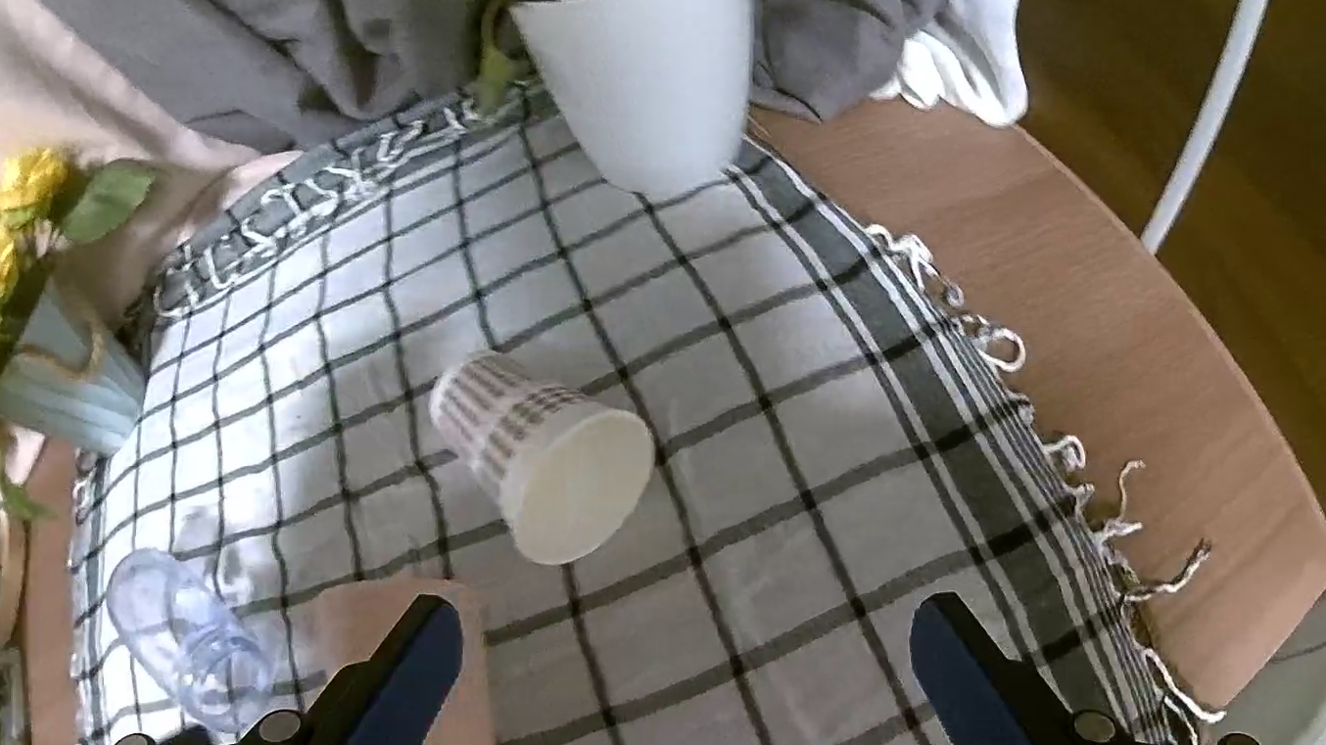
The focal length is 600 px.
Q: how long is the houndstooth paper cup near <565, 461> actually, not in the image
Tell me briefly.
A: Around 104 mm, longest side.
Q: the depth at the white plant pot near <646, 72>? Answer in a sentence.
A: It's roughly 285 mm from the lens.
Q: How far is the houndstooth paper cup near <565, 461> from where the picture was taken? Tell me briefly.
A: 232 mm or so.
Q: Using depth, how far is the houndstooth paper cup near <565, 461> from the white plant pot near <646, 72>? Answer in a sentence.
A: I'd say 216 mm.
